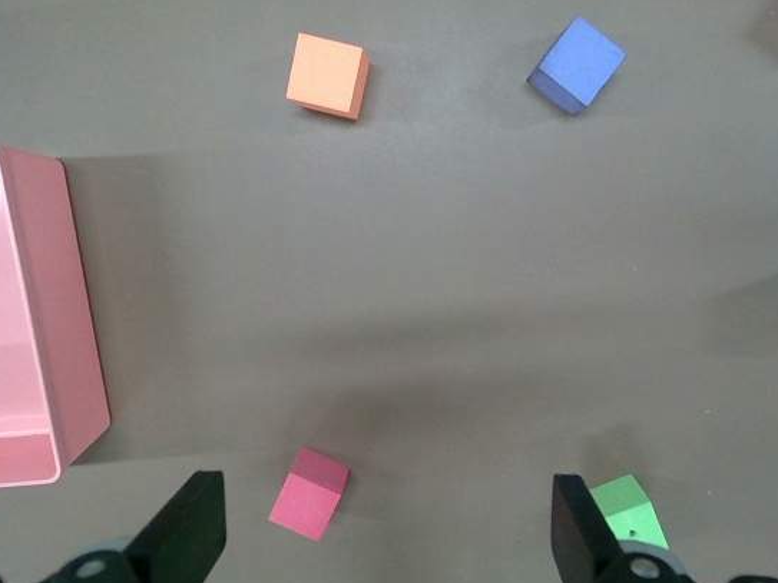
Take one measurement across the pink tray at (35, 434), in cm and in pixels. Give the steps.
True size: about 31.6 cm
Edge pixels: (36, 155), (36, 483)
Size in the image = 483 - 155 = 328 px
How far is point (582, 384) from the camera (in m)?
0.61
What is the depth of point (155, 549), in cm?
11.4
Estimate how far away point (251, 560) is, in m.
0.65
